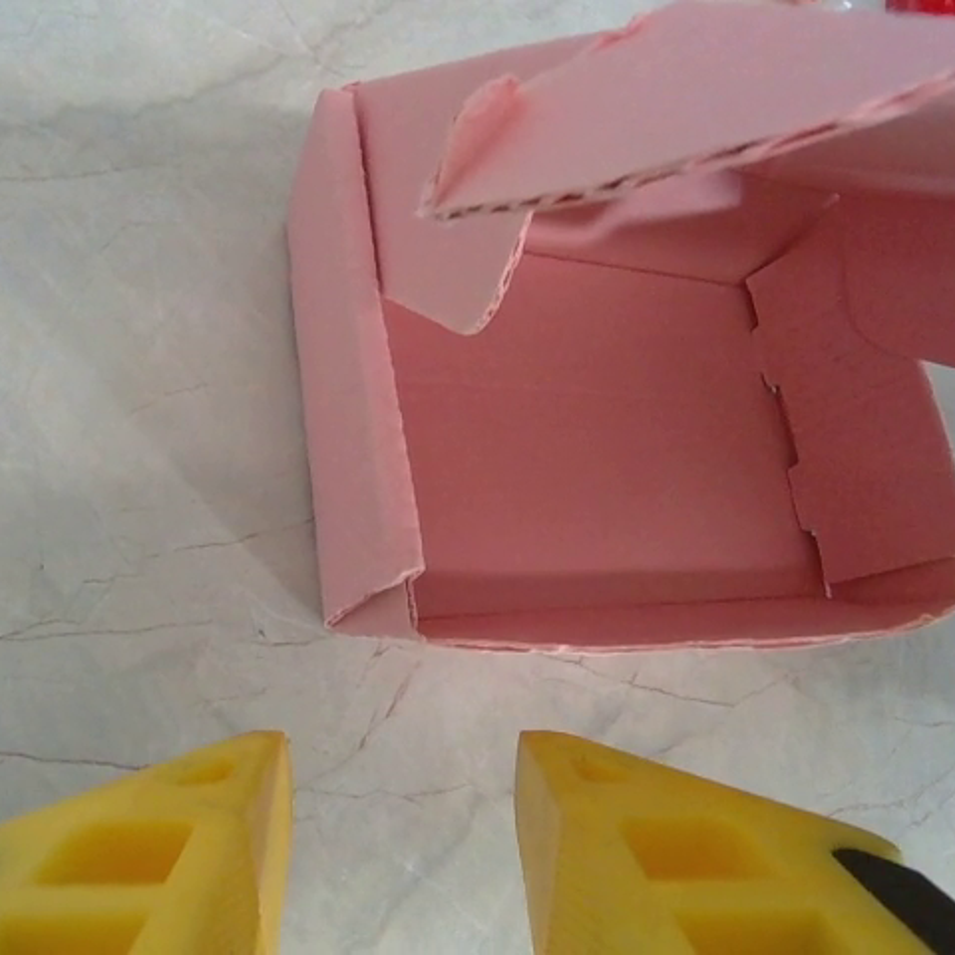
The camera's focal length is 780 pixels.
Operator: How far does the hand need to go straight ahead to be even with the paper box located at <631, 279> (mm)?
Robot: 161 mm
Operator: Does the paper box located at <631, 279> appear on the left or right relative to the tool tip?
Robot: Right
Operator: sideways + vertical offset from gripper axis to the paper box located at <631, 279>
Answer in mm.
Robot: Right: 68 mm and up: 25 mm
